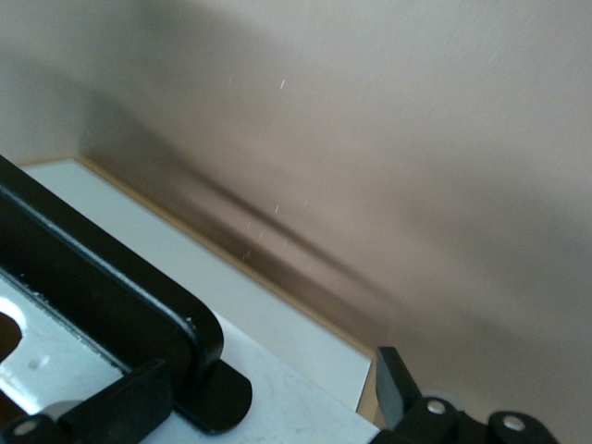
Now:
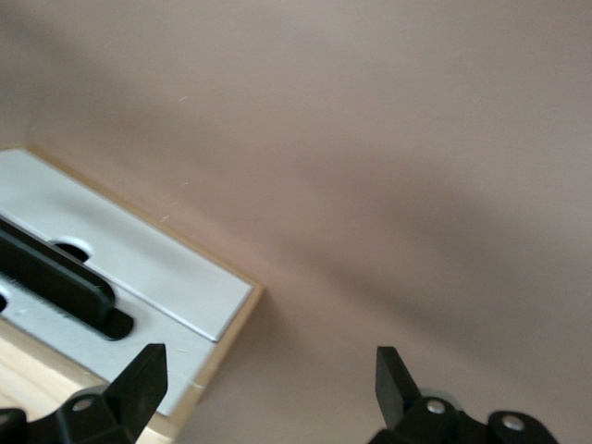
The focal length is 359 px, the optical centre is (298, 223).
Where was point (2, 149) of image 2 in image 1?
[52, 161]
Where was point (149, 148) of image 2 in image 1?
[231, 158]
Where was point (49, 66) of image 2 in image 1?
[107, 50]
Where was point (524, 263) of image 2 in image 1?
out of view
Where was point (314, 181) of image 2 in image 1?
[491, 211]
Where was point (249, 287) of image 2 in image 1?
[368, 362]
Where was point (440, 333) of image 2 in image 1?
out of view
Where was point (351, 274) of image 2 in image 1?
[539, 358]
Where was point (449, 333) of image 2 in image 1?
out of view
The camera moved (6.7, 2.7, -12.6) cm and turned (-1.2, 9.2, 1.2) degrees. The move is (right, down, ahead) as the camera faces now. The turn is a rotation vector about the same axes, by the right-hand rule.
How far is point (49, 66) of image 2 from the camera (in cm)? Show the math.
Same point in image 1: (107, 50)
Lens distortion: small
Without the rotation = (107, 50) rotated by (1.2, -9.2, -1.2) degrees = (18, 26)
Shift in y = 26 − 66 = -40 px
Pixels from centre = 26 − 223 = -197 px
Depth = (focal length × move down − pixels from centre × move ahead) ÷ shift = (359 × 2.7 − (-197) × (-12.6)) ÷ (-40) = (969.3 − 2482.2) ÷ (-40) = -1512.9 ÷ (-40) = 37.8 cm
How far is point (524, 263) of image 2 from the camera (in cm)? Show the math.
Same point in image 1: out of view, so can't triangulate
Depth by eye ≈ 34.5 cm
